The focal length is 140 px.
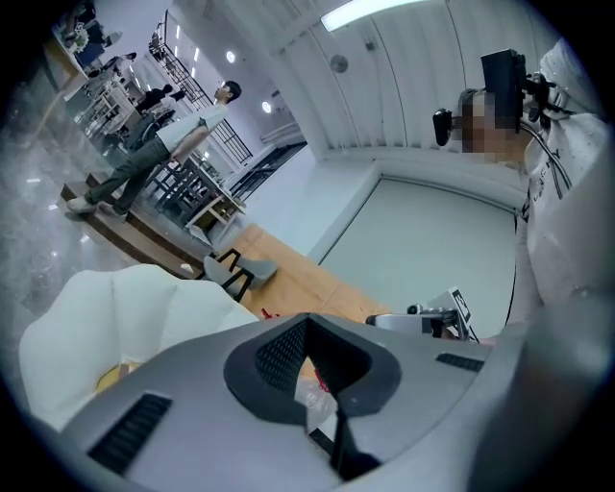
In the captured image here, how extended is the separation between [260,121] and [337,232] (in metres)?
7.53

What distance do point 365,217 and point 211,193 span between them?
6.790 ft

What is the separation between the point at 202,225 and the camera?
246.6cm

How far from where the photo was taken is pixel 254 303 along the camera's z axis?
3.926 ft

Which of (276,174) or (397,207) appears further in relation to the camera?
(276,174)

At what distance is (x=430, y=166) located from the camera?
120.7cm

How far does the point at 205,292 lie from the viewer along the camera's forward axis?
453mm

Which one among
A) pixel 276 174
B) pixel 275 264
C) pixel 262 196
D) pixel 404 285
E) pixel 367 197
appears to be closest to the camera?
pixel 404 285

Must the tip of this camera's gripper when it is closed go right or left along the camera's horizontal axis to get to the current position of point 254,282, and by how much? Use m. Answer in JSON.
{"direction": "left", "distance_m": 0.380}

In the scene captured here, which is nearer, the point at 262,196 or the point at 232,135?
the point at 262,196

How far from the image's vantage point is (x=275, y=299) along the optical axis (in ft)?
3.72

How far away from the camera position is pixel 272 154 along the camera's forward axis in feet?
19.06

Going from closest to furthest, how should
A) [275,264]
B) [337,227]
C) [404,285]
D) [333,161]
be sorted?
[404,285]
[275,264]
[337,227]
[333,161]

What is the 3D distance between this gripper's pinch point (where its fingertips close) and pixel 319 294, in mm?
952

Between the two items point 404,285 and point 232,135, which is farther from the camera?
point 232,135

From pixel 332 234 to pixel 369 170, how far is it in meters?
1.03

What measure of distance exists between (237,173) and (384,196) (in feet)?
19.63

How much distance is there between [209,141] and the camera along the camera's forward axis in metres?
5.03

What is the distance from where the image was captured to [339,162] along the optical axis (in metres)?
2.07

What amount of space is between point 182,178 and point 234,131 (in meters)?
5.96

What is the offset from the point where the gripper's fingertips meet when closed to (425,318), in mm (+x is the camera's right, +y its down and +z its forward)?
(135, 36, 24)

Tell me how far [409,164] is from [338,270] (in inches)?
59.38

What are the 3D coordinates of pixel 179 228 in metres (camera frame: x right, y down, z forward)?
(-1.567, -0.196, 1.446)

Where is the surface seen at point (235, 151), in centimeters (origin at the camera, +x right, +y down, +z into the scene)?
(-336.2, -444.3, 583.4)

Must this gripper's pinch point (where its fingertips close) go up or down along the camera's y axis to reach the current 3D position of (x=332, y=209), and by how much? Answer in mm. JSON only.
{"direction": "up", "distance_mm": 434}

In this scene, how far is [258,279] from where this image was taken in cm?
99.5

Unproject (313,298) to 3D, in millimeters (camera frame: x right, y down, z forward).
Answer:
(53, 393, 1007)
